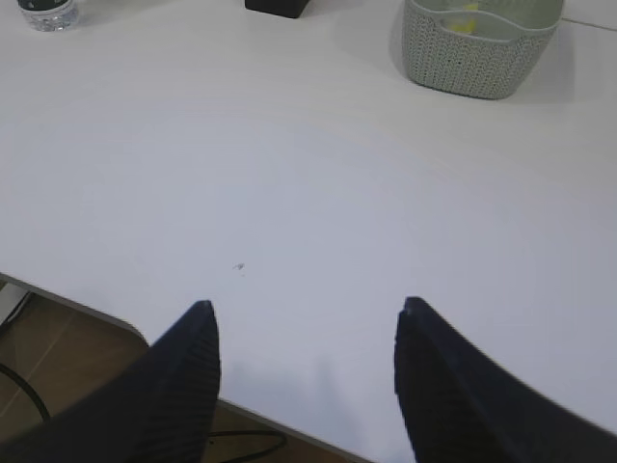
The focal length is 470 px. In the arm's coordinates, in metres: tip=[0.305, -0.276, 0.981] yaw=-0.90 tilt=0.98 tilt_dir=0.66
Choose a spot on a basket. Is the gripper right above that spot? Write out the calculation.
Basket: pixel (476, 48)
Going straight down, the gripper lands at: (292, 430)
Offset right in the image ≈ 0.178 m
Offset up in the image ≈ 0.335 m
Image right, in the arm's axes = (cos(yaw), sin(yaw)) = (cos(-0.90), sin(-0.90)) = (0.622, -0.783)
Image up, in the arm's axes = (-sin(yaw), cos(yaw)) = (0.783, 0.622)
Move = offset right × image right + offset up × image up = 0.178 × (0.622, -0.783) + 0.335 × (0.783, 0.622) = (0.373, 0.069) m
Target = tip + move = (0.305, -0.276) + (0.373, 0.069) = (0.678, -0.207) m
Distance to move = √(0.373² + 0.069²) = 0.379 m
Lined up (within 0.02 m)? 0.379 ≥ 0.02, so no
